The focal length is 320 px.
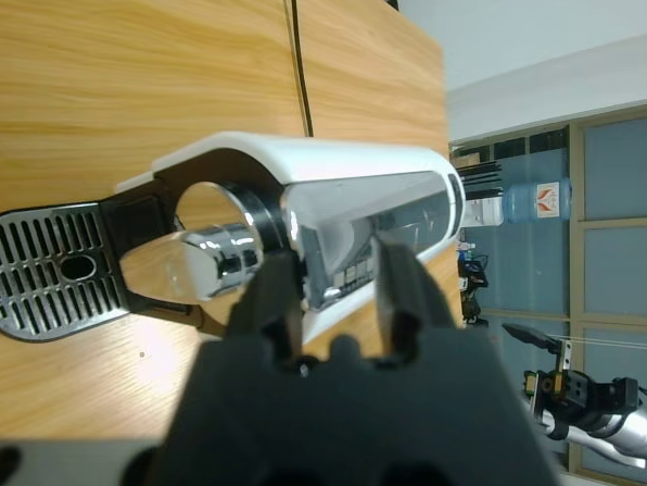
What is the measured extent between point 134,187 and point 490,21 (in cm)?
228.2

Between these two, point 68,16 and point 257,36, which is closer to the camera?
point 68,16

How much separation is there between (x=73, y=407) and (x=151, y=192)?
0.181m

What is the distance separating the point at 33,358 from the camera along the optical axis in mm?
219

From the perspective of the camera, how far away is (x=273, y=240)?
125 millimetres

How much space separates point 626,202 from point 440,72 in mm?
2098

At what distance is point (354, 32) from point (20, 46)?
1.535ft

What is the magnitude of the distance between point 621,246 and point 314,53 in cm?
266.4

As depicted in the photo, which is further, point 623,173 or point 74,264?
point 623,173

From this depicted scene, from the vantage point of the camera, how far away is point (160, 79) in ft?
0.974

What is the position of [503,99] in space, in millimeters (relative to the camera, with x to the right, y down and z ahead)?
(1061, -844, 1920)

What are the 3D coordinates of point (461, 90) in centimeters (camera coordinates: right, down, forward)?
(85.8, -94.0, 203.0)

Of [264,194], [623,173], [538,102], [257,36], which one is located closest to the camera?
[264,194]

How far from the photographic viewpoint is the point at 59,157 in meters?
0.237

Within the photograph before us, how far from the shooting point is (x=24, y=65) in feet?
0.730

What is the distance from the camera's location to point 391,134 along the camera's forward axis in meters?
0.651

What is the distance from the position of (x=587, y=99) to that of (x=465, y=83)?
0.649m

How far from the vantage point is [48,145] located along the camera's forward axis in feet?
0.762

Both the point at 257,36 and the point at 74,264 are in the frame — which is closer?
the point at 74,264

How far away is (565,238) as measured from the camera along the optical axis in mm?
2316

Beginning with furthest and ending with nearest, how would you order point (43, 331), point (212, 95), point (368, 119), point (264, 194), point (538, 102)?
point (538, 102)
point (368, 119)
point (212, 95)
point (43, 331)
point (264, 194)

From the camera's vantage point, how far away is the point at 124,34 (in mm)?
275

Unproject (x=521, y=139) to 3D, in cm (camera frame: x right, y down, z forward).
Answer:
(145.0, -75.3, 236.1)
